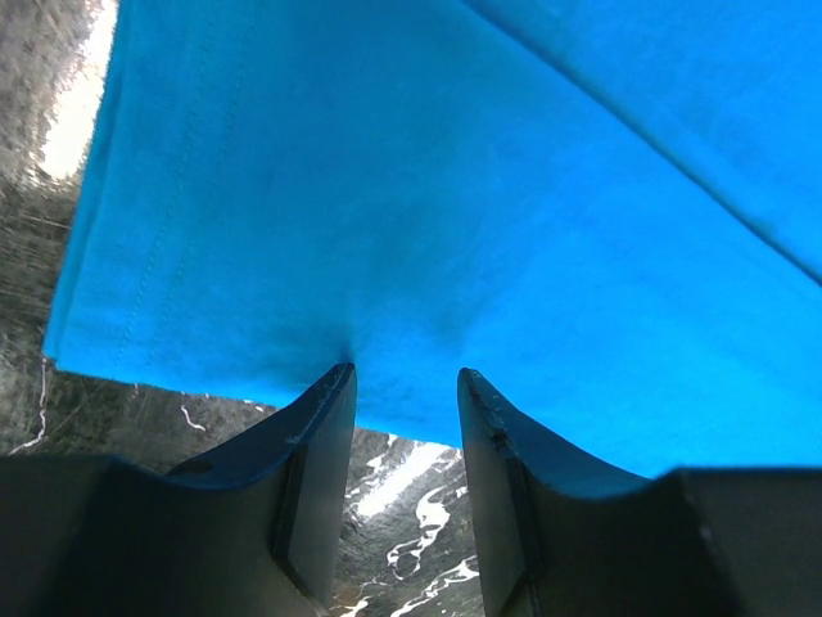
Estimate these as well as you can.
**Question:** What depth does the camera see the blue fabric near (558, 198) at, in centimetres? Tell me briefly.
**Answer:** 13.1 centimetres.

**Question:** Should you shift left or right to be lined up with the blue fabric? Tell me briefly.
**Answer:** Confirmed: right.

